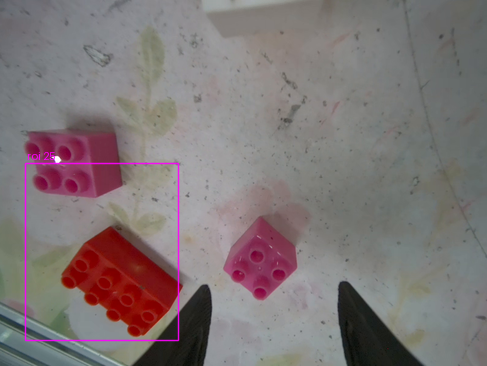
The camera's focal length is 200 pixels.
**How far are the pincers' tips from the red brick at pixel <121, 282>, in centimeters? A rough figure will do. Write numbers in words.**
Ten centimetres

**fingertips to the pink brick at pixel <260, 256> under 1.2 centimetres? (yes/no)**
No

